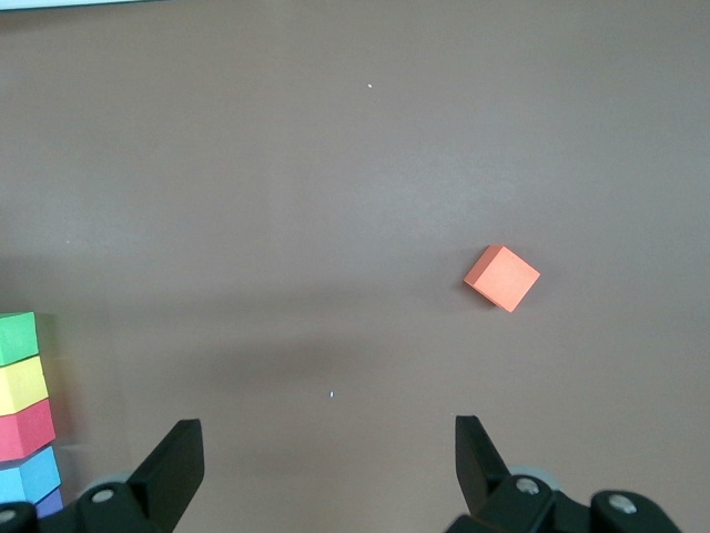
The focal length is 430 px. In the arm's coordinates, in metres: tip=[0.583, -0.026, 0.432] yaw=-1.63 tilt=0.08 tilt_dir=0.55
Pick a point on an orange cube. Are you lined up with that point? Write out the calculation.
Orange cube: pixel (501, 277)
Where the gripper would land: (361, 295)
Error right in the image ≈ 0.176 m
Error up in the image ≈ 0.027 m
Image right, in the arm's axes = (cos(yaw), sin(yaw)) = (cos(-1.63), sin(-1.63)) = (-0.059, -0.998)
Image up, in the arm's axes = (-sin(yaw), cos(yaw)) = (0.998, -0.059)
Move = error right × image right + error up × image up = 0.176 × (-0.059, -0.998) + 0.027 × (0.998, -0.059) = (0.017, -0.177) m
Target = tip + move = (0.583, -0.026) + (0.017, -0.177) = (0.600, -0.203) m
Length of the move = √(0.017² + (-0.177)²) = 0.178 m
Lined up (within 0.02 m)? 0.178 ≥ 0.02, so no
